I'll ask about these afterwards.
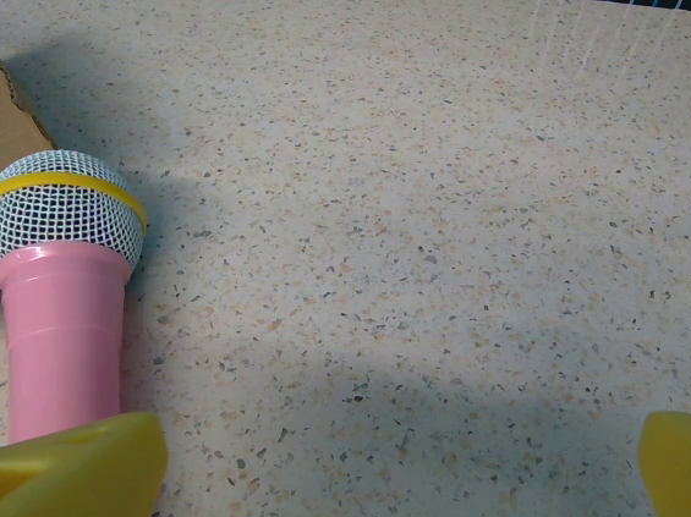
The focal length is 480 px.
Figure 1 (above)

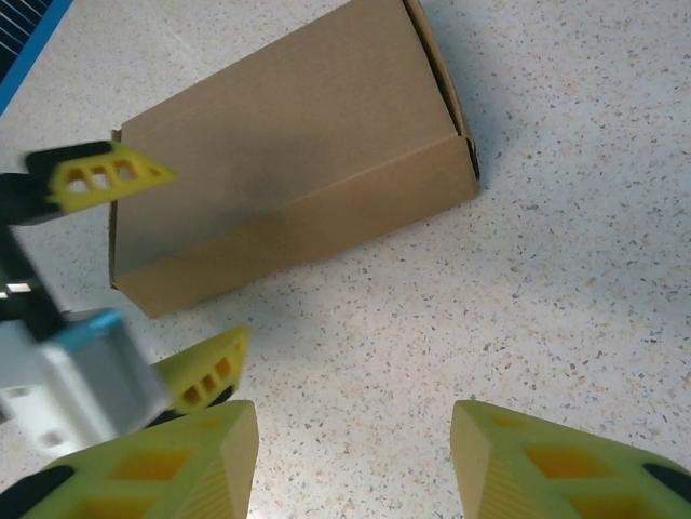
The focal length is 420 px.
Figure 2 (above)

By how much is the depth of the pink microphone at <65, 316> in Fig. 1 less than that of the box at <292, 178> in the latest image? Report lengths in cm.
13.5

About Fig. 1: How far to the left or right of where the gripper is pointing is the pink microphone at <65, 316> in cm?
10.3 left

